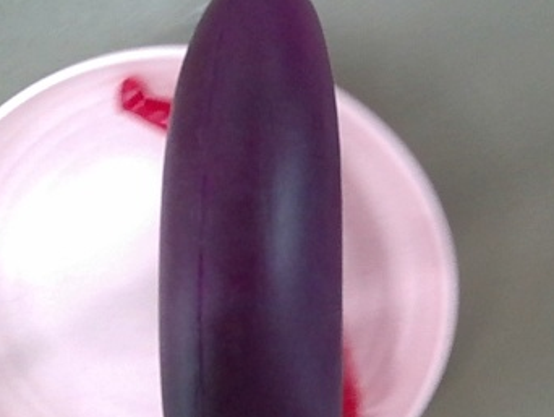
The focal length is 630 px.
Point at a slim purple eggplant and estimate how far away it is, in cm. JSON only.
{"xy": [250, 262], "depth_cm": 10.5}
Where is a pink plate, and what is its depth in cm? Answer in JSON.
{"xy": [34, 284], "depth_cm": 24.0}
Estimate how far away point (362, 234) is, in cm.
24.8
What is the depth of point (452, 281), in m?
0.237
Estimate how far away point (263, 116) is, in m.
0.107
